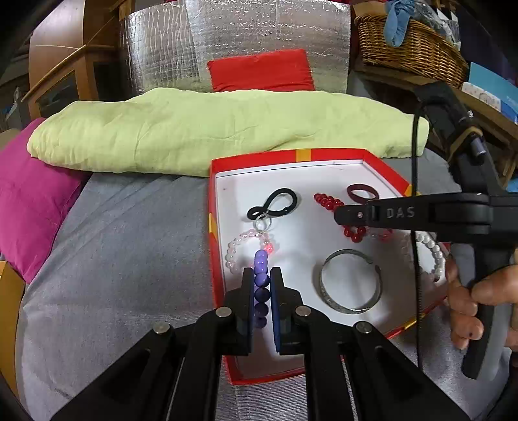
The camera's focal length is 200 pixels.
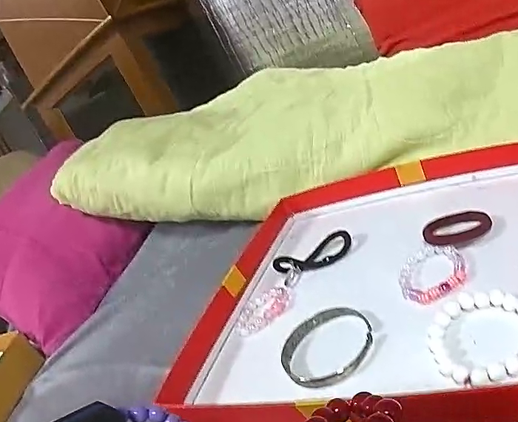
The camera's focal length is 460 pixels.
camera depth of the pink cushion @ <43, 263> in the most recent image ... 63.5 centimeters
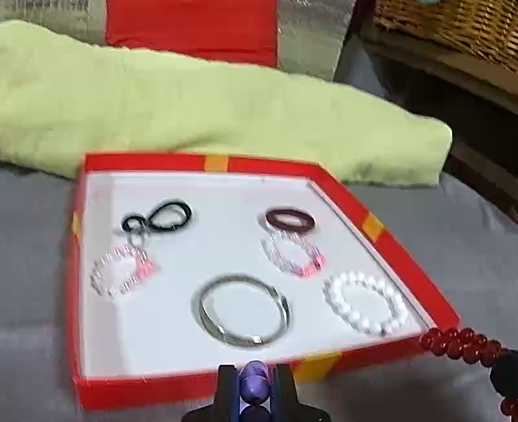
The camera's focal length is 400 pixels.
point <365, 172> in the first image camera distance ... 29.0 centimeters
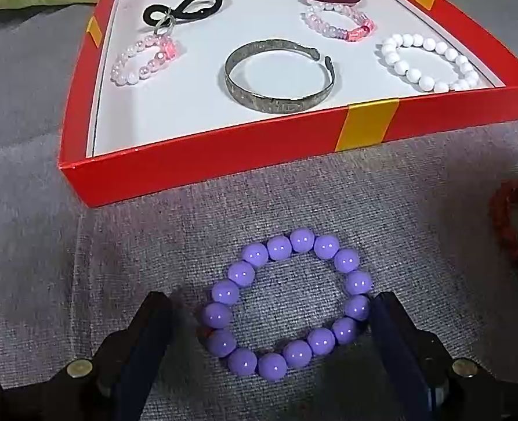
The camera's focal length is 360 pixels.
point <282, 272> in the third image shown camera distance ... 30.9 centimeters
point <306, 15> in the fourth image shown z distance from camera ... 23.6 centimeters
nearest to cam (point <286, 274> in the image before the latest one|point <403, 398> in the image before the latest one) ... point <403, 398> in the image before the latest one
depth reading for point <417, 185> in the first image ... 28.0 centimeters
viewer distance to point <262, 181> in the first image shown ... 26.9 centimeters
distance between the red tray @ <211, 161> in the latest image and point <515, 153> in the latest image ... 16.8 centimeters
